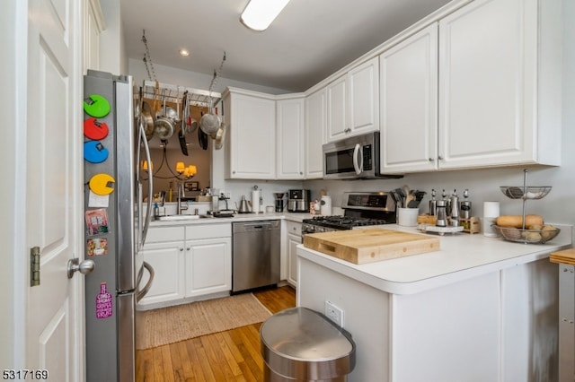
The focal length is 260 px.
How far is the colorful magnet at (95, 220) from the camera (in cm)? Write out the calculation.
Edge pixels: (95, 208), (95, 234)
Actual span ≈ 12.3 cm
Span in the image = 234 − 208 = 26 px
Distance from the camera = focal length × actual span / span in the image = 260 × 12.3 / 26 = 123.0 cm
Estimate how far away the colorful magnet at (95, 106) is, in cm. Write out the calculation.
Edge pixels: (83, 106), (110, 106)
Actual span ≈ 13.0 cm
Span in the image = 110 − 83 = 27 px
Distance from the camera = focal length × actual span / span in the image = 260 × 13.0 / 27 = 125.2 cm
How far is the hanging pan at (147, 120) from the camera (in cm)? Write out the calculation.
Edge pixels: (145, 101), (150, 139)
Actual span ≈ 36.8 cm
Span in the image = √((150 − 145)² + (139 − 101)²) = 38 px
Distance from the camera = focal length × actual span / span in the image = 260 × 36.8 / 38 = 251.8 cm
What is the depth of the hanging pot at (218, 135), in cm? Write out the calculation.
Edge pixels: (222, 122), (216, 150)
Actual span ≈ 32.3 cm
Span in the image = √((222 − 216)² + (150 − 122)²) = 29 px
Distance from the camera = focal length × actual span / span in the image = 260 × 32.3 / 29 = 289.6 cm
